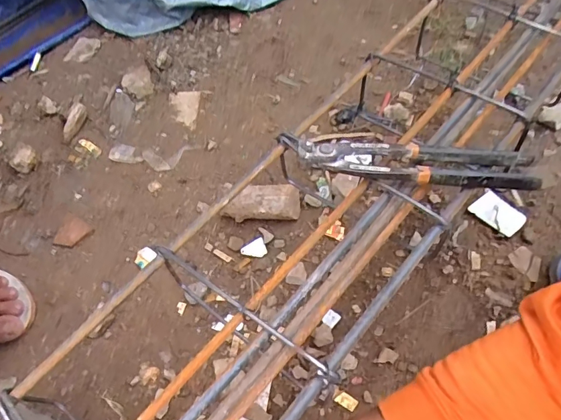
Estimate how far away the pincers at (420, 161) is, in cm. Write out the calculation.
Edge pixels: (298, 156), (540, 175)
Actual size ≈ 22.6 cm
Size in the image = √((540 - 298)² + (175 - 156)²) = 243 px
Focal length ≈ 450 px
Depth = focal length · actual size / size in the image = 450 · 22.6 / 243 = 41.9 cm
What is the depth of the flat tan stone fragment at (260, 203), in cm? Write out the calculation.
Edge pixels: (220, 211), (300, 208)
Actual size ≈ 11.6 cm
Size in the image = √((300 - 220)² + (211 - 208)²) = 80 px
Depth = focal length · actual size / size in the image = 450 · 11.6 / 80 = 65.2 cm
